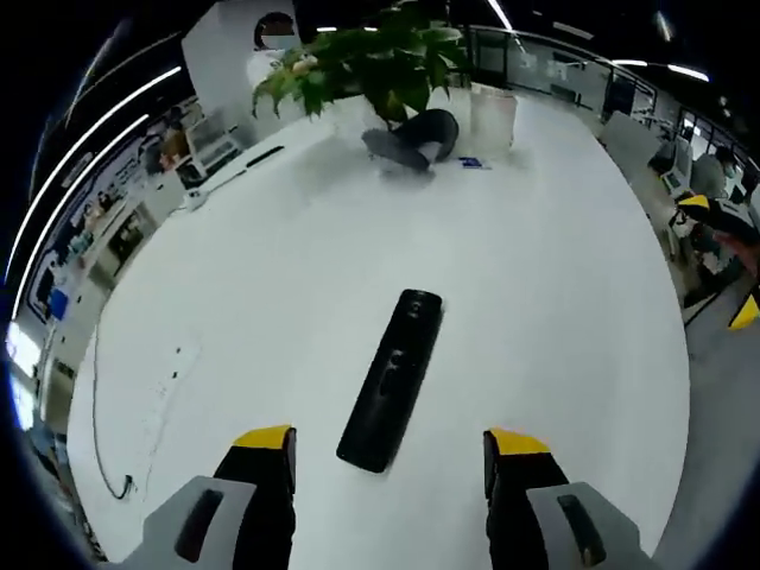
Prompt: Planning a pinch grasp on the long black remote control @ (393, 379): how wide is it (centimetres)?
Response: 4 cm wide.

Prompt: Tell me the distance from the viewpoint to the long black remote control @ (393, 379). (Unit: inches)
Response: 7 in from the camera.

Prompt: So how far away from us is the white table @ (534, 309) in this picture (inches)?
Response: The depth is 8 in.

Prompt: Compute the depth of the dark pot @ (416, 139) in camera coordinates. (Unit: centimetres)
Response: 36 cm or so.

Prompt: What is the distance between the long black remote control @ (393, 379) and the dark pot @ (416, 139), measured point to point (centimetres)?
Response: Roughly 38 cm.

